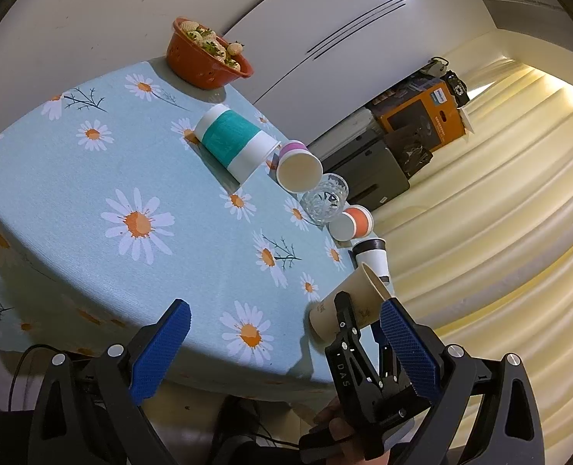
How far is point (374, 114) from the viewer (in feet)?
4.418

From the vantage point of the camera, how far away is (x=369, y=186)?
134.0 centimetres

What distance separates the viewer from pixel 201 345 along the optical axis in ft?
0.515

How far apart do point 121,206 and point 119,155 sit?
5.7 cm

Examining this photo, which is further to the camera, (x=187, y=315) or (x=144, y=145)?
(x=144, y=145)

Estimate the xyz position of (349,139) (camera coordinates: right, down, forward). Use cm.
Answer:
(41.5, -61.4, 145.5)

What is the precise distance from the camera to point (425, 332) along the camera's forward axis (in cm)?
7.7

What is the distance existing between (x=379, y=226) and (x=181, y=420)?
1.393 meters

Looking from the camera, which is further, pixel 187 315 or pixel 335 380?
pixel 335 380

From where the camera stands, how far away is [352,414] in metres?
0.149

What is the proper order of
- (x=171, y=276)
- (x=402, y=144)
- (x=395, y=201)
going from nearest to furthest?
1. (x=171, y=276)
2. (x=402, y=144)
3. (x=395, y=201)

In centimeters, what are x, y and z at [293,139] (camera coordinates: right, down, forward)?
(4.9, -69.6, 168.0)

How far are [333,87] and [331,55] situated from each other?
0.243 meters

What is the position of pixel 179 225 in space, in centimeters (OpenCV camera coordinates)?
(-9.5, -0.6, 19.7)

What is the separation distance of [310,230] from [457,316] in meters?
0.859

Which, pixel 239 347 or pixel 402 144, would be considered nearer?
pixel 239 347

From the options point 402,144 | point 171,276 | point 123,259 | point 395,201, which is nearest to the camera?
point 123,259

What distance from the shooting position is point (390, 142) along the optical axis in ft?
4.123

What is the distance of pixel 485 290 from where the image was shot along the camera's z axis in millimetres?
700

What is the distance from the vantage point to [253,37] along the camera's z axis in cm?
113.3

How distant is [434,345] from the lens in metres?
0.069

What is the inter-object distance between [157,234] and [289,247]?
0.605 feet

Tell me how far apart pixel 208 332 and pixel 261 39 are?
1.643 meters
